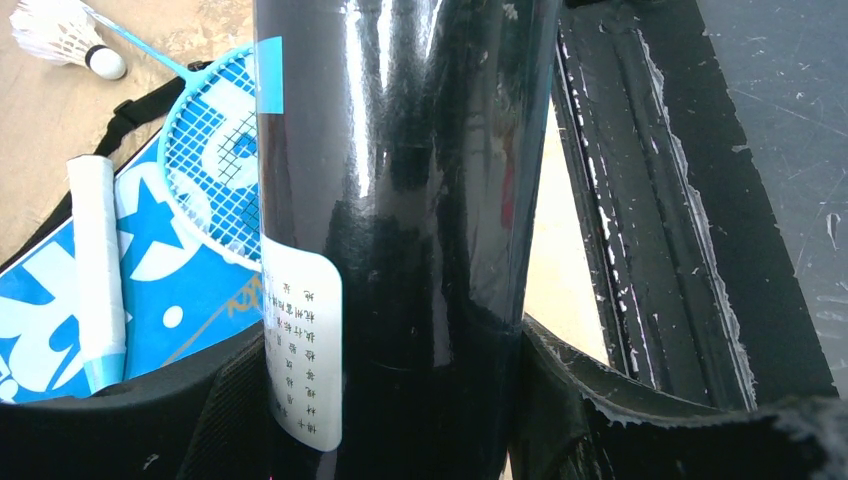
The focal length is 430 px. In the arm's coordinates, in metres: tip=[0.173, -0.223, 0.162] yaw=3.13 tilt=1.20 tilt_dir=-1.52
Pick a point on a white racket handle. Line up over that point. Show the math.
White racket handle: at (101, 317)
Spot straight below the gripper: (407, 316)
Error right in the picture ≈ -0.242 m
Error up in the picture ≈ 0.029 m
Picture right, in the arm's axes = (cos(yaw), sin(yaw)) = (cos(3.13), sin(3.13)) = (-1.000, 0.012)
Picture up, in the arm's axes = (-sin(yaw), cos(yaw)) = (-0.012, -1.000)
Move = error right × picture right + error up × picture up = -0.242 × (-1.000, 0.012) + 0.029 × (-0.012, -1.000) = (0.242, -0.032) m
Goal = tip + move = (0.173, -0.223) + (0.242, -0.032) = (0.415, -0.255) m
Length of the move = √(0.242² + (-0.032)²) = 0.244 m
Lined up to begin with (within 0.02 m)? 0.244 ≥ 0.02, so no
